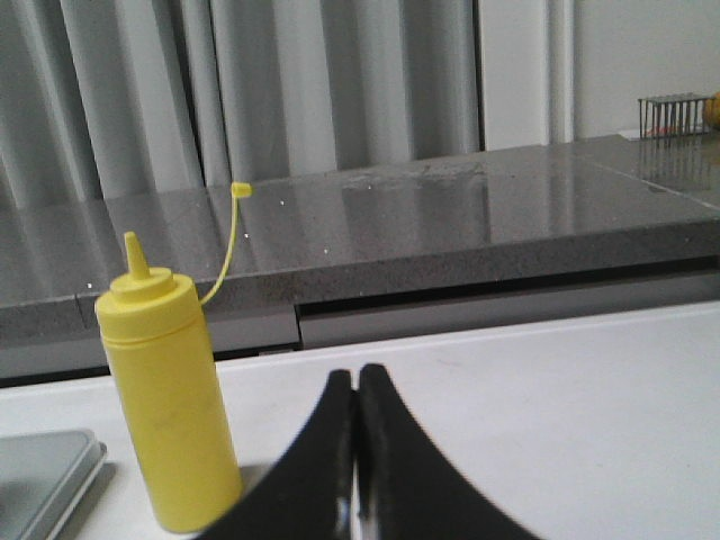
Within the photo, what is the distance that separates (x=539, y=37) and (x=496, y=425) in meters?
0.895

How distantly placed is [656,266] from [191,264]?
0.520 metres

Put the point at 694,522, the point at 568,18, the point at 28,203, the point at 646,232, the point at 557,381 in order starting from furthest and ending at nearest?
1. the point at 28,203
2. the point at 568,18
3. the point at 646,232
4. the point at 557,381
5. the point at 694,522

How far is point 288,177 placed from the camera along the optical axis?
1.159m

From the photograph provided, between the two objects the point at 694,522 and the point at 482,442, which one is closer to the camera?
the point at 694,522

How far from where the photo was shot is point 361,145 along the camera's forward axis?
121.1 centimetres

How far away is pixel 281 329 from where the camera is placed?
61.7 cm

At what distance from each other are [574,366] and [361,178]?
2.034 ft

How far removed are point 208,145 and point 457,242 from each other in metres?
0.722

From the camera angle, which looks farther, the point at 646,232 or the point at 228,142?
the point at 228,142

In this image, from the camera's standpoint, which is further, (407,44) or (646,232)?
(407,44)

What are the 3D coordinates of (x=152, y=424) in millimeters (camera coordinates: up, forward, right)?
(-107, 357, -130)

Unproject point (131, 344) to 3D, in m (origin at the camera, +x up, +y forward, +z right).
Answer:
(-0.054, 0.340, -0.137)

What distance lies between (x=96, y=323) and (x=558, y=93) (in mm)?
957

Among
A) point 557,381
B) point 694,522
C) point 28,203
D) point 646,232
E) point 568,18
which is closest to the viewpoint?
point 694,522

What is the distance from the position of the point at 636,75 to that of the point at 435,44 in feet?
1.334

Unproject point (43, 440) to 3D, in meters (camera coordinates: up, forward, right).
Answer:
(-0.147, 0.449, -0.251)

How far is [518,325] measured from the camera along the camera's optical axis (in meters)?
0.602

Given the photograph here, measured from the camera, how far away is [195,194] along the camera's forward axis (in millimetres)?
1104

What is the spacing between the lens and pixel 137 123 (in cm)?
117.2

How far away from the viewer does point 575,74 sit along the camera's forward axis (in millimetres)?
1124

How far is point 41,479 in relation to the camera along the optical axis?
0.398 m

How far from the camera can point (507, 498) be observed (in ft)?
1.224
